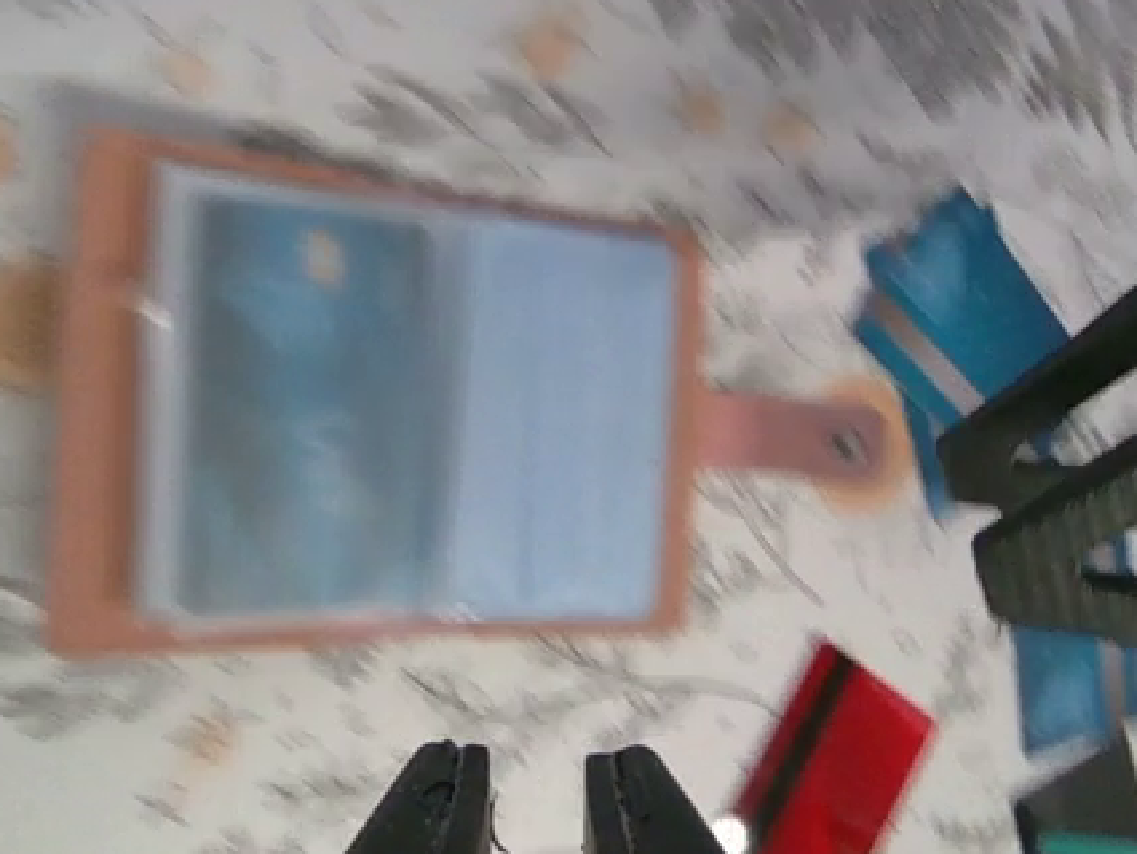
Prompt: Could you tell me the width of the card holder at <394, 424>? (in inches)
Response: 4.0 in.

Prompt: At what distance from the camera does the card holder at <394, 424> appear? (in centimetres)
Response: 26.1 cm.

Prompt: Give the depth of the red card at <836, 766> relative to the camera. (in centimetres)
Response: 32.6 cm.

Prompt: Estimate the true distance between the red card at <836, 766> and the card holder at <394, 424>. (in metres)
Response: 0.166 m.

